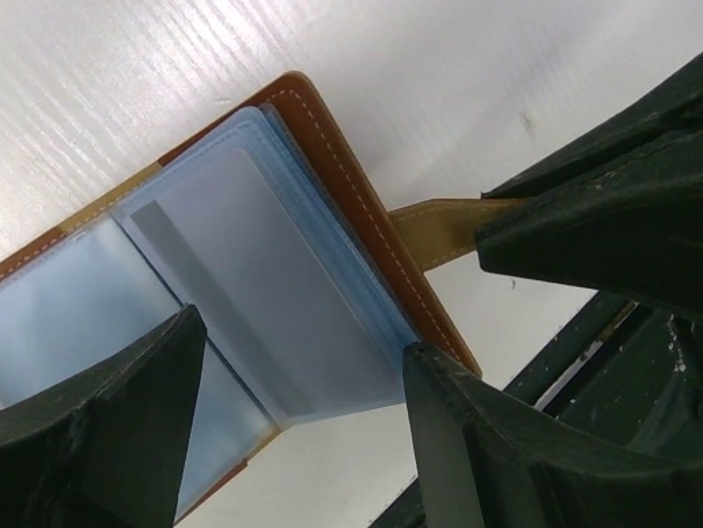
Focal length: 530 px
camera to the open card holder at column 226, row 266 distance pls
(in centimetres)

Approx. 15.5 centimetres.

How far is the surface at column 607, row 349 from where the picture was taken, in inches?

Approx. 10.4 inches.

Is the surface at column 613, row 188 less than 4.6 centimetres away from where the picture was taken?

No.

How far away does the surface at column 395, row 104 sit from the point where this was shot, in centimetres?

Approx. 20.3 centimetres.

